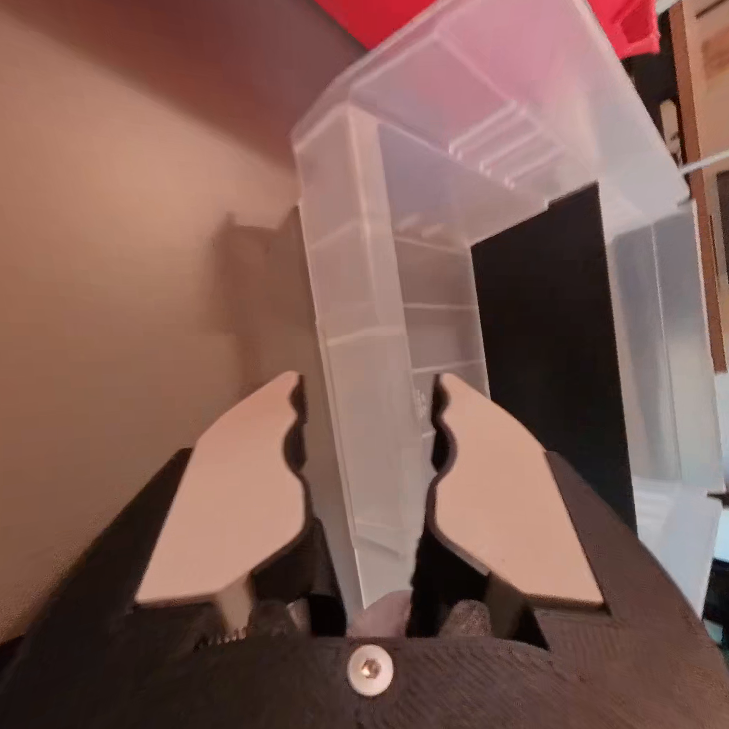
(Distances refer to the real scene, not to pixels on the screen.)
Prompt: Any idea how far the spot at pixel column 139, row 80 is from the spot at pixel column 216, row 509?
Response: It's about 13.5cm.

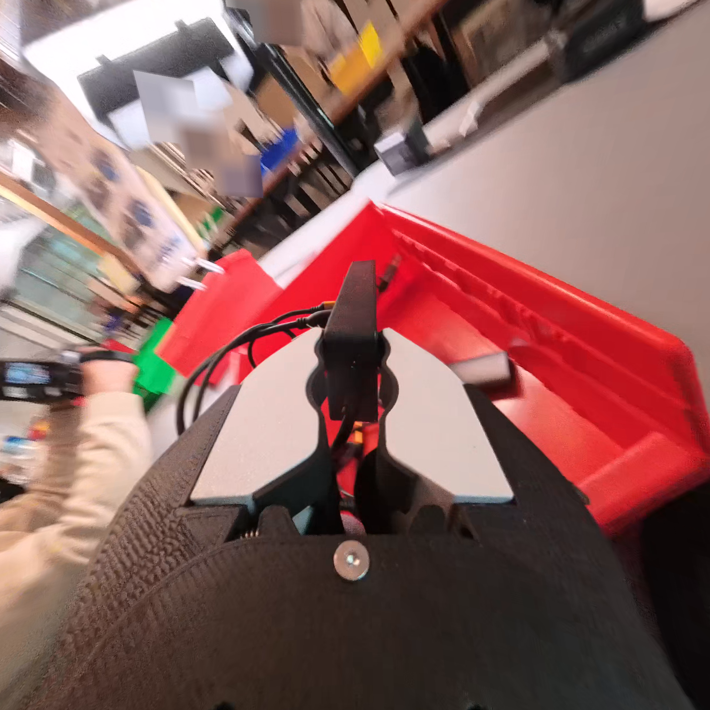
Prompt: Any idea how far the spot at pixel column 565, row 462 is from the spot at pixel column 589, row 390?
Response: It's about 4.8cm.

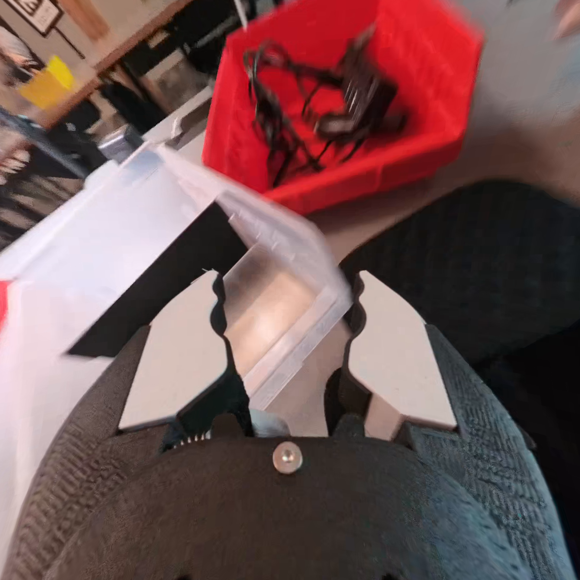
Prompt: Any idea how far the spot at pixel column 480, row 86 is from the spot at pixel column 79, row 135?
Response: It's about 189.6cm.

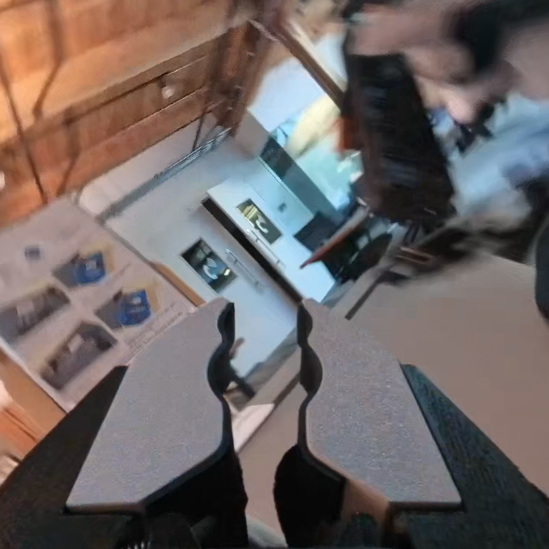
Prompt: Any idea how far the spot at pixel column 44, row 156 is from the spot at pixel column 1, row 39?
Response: It's about 136.8cm.

